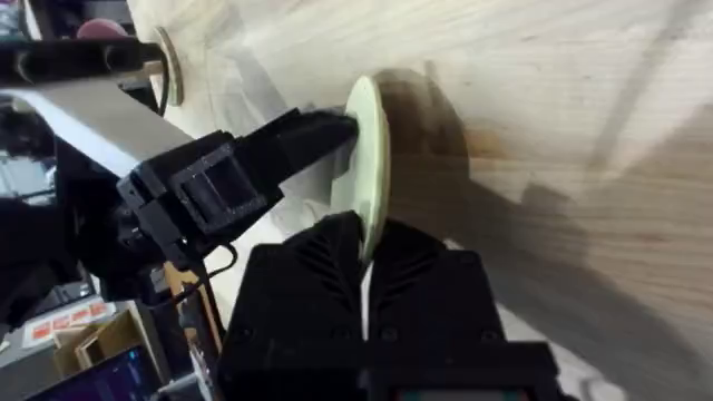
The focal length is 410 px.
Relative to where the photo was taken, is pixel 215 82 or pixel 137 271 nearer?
pixel 137 271

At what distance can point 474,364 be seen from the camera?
10.1 cm

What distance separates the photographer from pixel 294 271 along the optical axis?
141 mm

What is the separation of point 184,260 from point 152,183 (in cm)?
4.8

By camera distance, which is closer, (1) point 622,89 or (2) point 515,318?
(1) point 622,89

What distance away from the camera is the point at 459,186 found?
19.9 cm

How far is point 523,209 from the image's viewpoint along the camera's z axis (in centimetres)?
17.4

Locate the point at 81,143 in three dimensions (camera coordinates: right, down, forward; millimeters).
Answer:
(-176, -33, 256)

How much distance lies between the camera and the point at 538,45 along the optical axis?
0.147 m

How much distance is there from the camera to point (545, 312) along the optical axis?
18.2 cm

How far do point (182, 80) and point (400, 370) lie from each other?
1.657 ft

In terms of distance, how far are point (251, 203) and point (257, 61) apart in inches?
6.37

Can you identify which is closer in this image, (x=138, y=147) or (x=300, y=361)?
(x=300, y=361)

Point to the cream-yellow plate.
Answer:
(370, 145)

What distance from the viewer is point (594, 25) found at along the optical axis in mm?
131

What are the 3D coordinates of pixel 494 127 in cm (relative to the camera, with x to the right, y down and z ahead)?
(5.6, -2.9, 17.3)

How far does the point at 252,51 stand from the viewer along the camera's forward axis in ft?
1.088

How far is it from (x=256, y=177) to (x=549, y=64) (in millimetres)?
145
